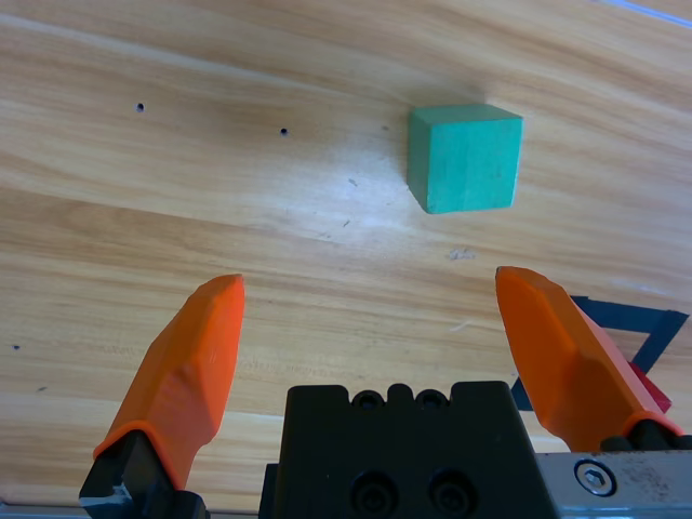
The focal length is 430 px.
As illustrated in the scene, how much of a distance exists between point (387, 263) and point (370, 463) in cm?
18.6

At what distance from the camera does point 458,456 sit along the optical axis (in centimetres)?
6.6

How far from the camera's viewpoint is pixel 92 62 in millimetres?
185

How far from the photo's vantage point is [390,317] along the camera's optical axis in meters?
0.267

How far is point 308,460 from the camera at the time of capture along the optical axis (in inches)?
2.63

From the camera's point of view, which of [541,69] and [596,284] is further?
[596,284]

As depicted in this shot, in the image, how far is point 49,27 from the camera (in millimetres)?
178

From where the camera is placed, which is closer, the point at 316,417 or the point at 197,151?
the point at 316,417

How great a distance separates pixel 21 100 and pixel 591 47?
0.876 feet

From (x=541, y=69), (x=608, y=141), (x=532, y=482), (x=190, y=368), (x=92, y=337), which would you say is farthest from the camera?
(x=92, y=337)

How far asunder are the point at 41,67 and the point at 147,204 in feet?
0.237

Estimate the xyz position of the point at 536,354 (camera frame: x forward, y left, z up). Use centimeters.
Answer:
(11.2, -5.1, -2.4)

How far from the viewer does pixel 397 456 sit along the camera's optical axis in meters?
0.067

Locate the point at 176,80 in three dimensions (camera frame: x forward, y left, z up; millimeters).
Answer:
(192, 77, 83)

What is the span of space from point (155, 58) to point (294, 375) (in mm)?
198

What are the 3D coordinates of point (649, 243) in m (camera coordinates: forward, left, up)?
(0.259, -0.188, 0.012)

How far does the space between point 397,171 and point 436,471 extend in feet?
0.583

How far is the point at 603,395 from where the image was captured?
0.089 m

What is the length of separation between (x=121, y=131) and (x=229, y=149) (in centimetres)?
5.0

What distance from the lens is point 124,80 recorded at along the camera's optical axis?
7.48 inches

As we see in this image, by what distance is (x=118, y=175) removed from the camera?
0.210 meters

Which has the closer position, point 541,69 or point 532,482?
point 532,482

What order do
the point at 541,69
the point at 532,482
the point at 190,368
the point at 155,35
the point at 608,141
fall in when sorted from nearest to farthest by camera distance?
the point at 532,482 → the point at 190,368 → the point at 155,35 → the point at 541,69 → the point at 608,141
